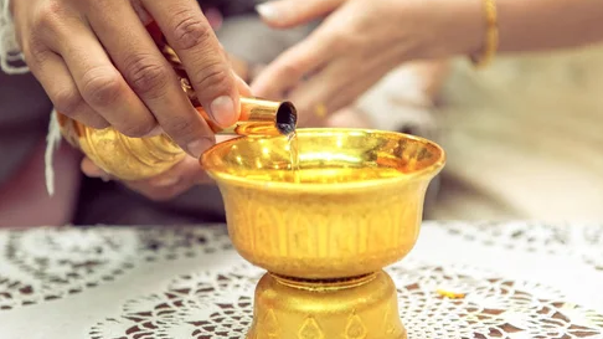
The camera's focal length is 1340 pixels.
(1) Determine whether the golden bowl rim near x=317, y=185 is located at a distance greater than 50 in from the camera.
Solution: Nope.
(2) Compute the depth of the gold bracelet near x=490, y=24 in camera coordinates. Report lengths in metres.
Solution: 0.933 m.
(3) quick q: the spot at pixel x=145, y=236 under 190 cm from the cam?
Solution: Yep.
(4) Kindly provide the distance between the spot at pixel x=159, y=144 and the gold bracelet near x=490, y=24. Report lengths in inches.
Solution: 13.3 in.
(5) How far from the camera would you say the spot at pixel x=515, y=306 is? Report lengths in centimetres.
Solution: 67.0 cm.
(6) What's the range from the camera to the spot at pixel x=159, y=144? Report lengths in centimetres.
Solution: 68.0 cm.
